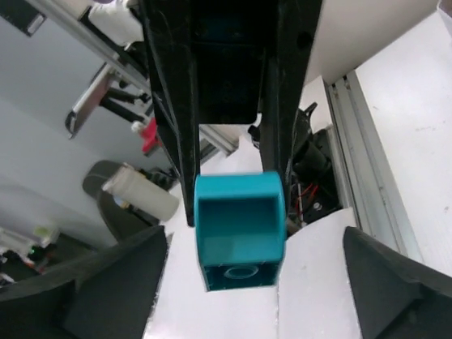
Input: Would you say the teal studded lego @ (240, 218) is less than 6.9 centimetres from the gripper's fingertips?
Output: Yes.
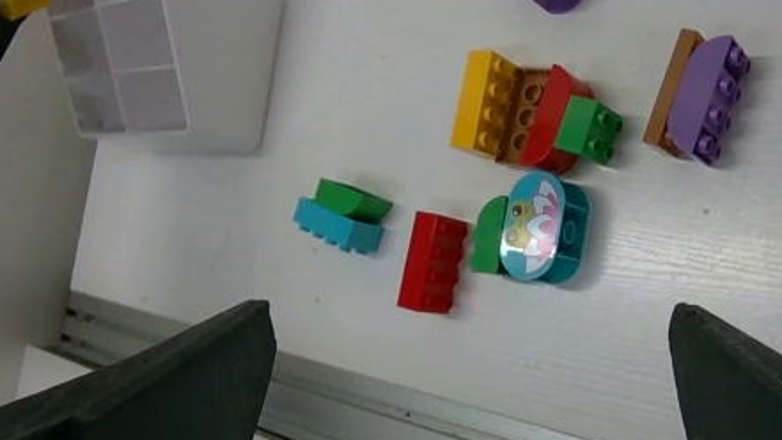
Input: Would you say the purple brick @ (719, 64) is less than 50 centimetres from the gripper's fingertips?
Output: Yes.
